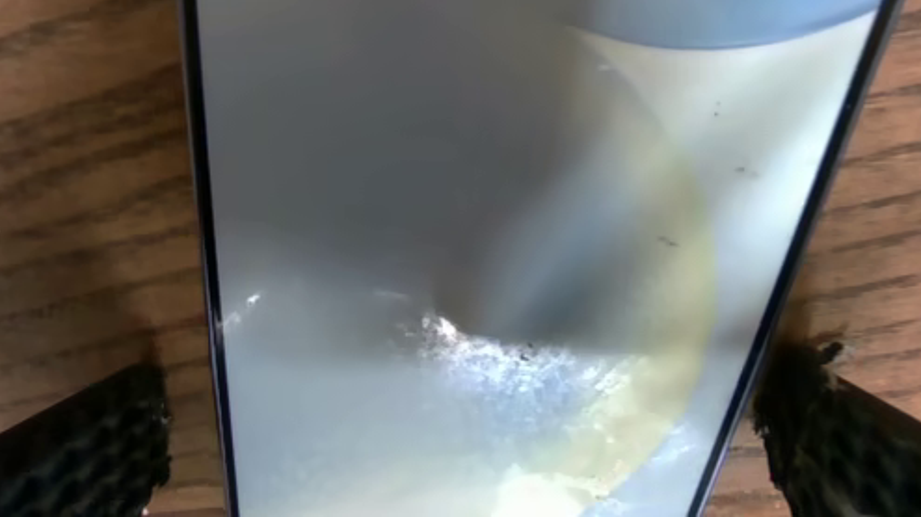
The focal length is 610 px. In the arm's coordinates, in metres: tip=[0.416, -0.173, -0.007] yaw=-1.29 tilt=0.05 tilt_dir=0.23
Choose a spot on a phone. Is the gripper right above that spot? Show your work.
Phone: pixel (484, 164)
Going straight down, the gripper lands at: (442, 397)
Error right in the image ≈ 0.005 m
Error up in the image ≈ 0.042 m
Image right, in the arm's axes = (cos(yaw), sin(yaw)) = (cos(-1.29), sin(-1.29)) = (0.277, -0.961)
Image up, in the arm's axes = (-sin(yaw), cos(yaw)) = (0.961, 0.277)
Move = error right × image right + error up × image up = 0.005 × (0.277, -0.961) + 0.042 × (0.961, 0.277) = (0.042, 0.007) m
Goal = tip + move = (0.416, -0.173) + (0.042, 0.007) = (0.458, -0.166) m
Length of the move = √(0.042² + 0.007²) = 0.043 m
Lined up (within 0.02 m)? 0.043 ≥ 0.02, so no
